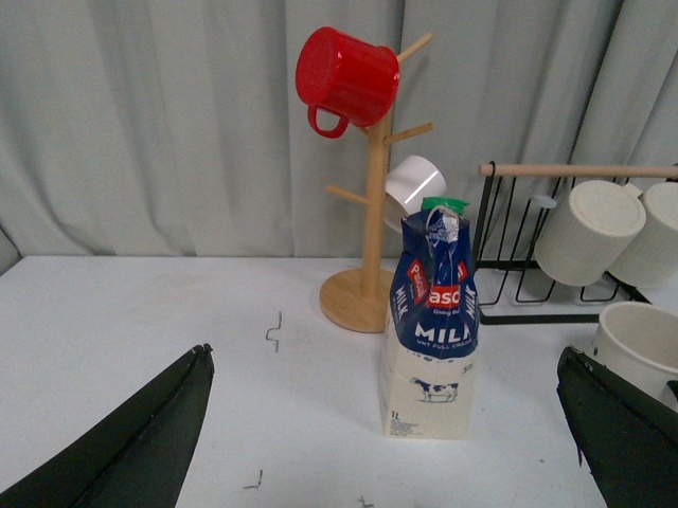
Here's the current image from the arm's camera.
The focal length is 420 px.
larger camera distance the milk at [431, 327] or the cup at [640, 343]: the cup
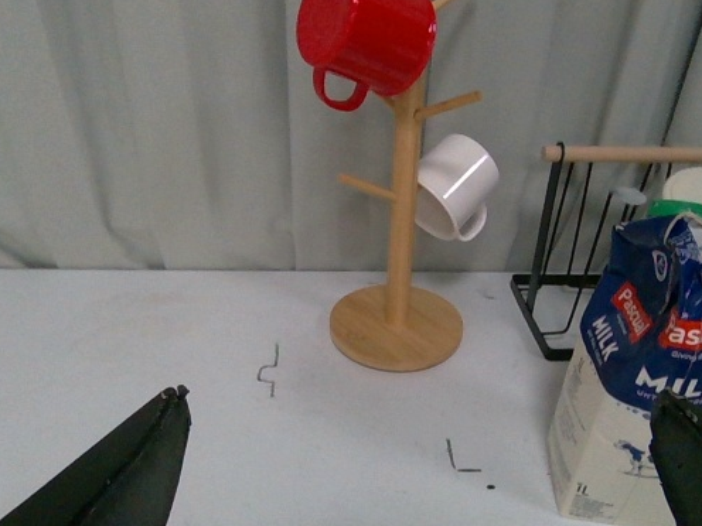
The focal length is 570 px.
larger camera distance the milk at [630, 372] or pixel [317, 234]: pixel [317, 234]
